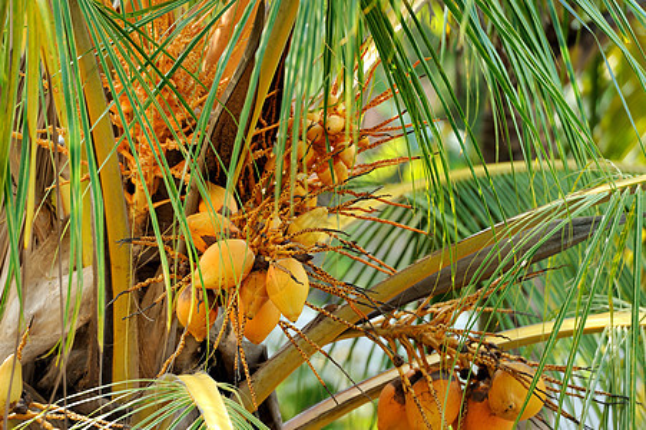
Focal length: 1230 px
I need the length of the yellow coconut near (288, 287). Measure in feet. 0.6
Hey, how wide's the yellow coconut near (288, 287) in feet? 0.4
